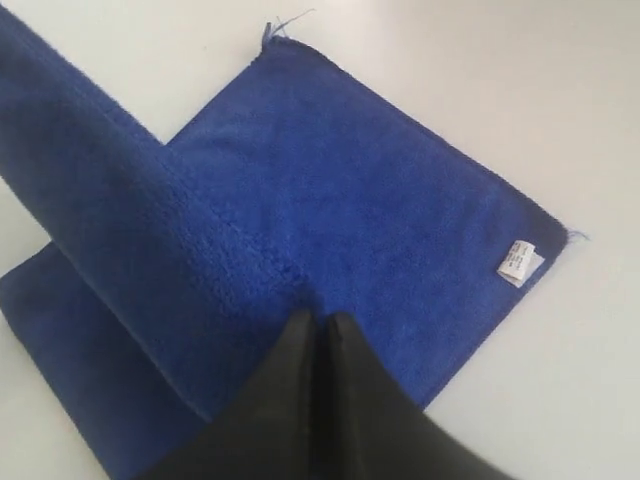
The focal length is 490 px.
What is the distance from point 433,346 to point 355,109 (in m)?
0.18

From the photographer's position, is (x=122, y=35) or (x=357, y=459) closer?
(x=357, y=459)

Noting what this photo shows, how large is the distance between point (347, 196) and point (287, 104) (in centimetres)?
9.7

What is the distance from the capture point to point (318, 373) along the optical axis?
10.4 centimetres

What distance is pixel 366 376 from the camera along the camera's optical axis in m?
0.09

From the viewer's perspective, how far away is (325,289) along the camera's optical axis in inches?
12.84

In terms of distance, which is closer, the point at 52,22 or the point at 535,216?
the point at 535,216

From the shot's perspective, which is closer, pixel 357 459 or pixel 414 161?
pixel 357 459

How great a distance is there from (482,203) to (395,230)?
0.06m

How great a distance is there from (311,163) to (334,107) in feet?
0.17

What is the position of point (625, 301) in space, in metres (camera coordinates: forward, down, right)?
(0.303, 0.051, 0.187)

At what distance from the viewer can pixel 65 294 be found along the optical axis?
1.220 ft

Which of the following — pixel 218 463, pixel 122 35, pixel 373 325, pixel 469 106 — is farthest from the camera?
pixel 122 35

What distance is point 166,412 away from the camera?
322 mm

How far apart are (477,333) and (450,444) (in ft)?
0.85

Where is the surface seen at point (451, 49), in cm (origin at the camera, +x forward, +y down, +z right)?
(39.7, -13.5, 10.6)

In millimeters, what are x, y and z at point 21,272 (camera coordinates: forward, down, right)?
(385, 42, -230)

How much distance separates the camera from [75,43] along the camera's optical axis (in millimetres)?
489

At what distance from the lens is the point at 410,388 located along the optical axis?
30.3 cm

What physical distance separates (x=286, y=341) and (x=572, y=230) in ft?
0.94

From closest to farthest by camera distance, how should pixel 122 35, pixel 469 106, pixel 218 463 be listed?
pixel 218 463
pixel 469 106
pixel 122 35

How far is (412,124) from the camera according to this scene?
37.5cm

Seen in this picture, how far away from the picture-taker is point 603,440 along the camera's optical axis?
27.9 centimetres
